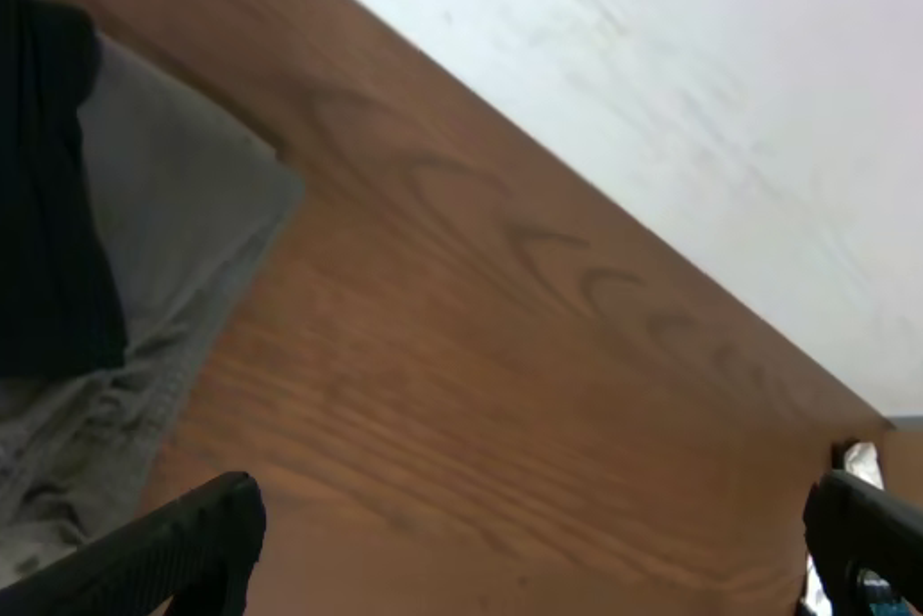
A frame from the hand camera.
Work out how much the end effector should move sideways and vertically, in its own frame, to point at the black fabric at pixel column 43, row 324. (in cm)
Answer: 20.0 cm left, then 3.9 cm down
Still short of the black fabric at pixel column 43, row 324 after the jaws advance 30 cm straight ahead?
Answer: no
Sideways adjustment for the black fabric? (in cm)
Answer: 20.0 cm left
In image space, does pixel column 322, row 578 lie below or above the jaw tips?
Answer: below
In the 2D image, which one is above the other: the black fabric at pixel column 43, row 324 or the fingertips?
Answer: the black fabric at pixel column 43, row 324
